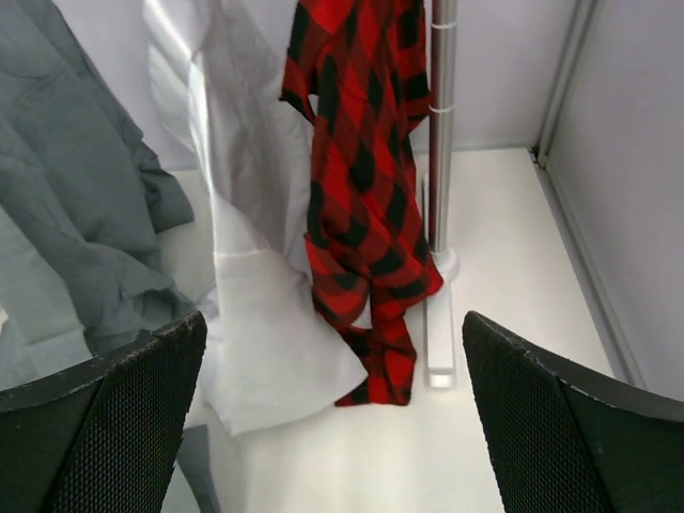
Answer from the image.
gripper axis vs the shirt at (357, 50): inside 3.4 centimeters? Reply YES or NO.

YES.

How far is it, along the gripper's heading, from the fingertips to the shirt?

Around 23.5 centimeters.

